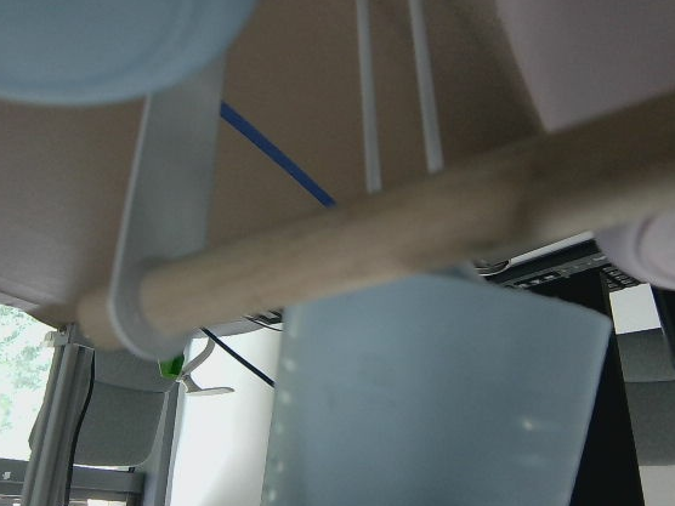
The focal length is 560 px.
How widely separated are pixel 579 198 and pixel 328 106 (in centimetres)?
25.4

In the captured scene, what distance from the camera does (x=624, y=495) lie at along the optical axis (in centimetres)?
35.3

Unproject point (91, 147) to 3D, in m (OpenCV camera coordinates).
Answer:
(-0.149, -0.064, 0.340)

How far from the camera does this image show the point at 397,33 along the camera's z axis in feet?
0.86

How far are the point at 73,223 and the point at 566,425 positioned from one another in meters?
0.40

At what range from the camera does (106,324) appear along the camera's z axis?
102 mm

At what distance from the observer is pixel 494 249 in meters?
0.07

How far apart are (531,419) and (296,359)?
1.77 inches

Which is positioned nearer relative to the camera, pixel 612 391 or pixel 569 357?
pixel 569 357

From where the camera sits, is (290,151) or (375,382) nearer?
(375,382)

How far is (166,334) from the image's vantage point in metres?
0.10

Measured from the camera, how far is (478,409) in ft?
0.32

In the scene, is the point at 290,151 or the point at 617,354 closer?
the point at 290,151

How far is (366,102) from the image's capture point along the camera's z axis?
11.66 inches

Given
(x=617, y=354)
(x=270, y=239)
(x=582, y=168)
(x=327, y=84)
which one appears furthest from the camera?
(x=617, y=354)

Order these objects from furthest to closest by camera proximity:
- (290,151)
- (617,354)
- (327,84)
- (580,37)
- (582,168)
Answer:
(617,354)
(290,151)
(327,84)
(580,37)
(582,168)

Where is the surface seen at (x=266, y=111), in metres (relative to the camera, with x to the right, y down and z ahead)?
(-0.039, -0.079, 0.310)

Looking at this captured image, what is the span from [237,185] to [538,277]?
0.47 meters

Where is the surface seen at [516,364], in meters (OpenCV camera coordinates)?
(0.031, 0.020, 0.099)

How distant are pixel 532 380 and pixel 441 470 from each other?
0.02 meters

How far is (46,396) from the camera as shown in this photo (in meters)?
0.58

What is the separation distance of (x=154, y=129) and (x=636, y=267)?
0.332 feet

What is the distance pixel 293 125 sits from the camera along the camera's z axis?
0.32m
